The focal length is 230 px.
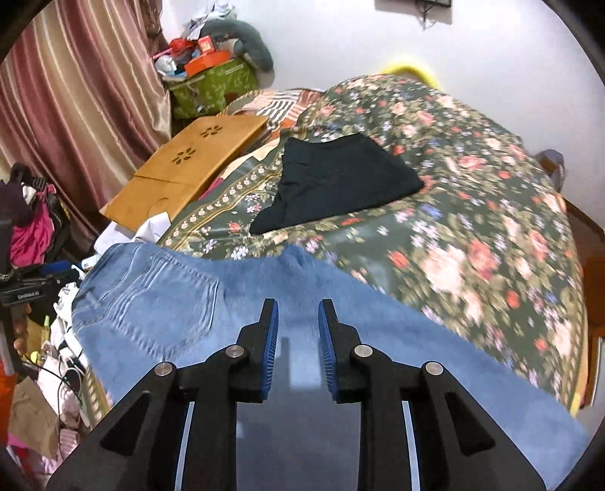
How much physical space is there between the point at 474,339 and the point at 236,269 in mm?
263

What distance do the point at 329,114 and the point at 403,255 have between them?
45.0 centimetres

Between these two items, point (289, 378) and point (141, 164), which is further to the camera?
point (141, 164)

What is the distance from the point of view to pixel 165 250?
0.953 feet

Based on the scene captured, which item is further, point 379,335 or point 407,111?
point 407,111

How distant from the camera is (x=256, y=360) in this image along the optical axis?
75 millimetres

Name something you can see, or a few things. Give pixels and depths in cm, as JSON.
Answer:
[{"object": "jeans", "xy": [235, 302], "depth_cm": 20.0}, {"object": "bedspread", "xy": [492, 212], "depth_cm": 27.0}]

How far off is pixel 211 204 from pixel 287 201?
13.5 centimetres

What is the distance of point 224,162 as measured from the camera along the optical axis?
21.72 inches

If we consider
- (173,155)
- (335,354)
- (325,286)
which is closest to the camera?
(335,354)

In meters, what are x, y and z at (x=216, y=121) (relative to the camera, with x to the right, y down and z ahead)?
(-0.282, -0.461, 0.699)

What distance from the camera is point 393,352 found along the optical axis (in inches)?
6.26

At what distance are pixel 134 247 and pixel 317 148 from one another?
0.39 metres

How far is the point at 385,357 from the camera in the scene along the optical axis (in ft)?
0.23

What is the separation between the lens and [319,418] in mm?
135

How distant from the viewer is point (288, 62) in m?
1.16

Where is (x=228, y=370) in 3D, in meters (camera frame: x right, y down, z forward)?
(-0.022, 0.039, 0.066)

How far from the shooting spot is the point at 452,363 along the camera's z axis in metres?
0.14
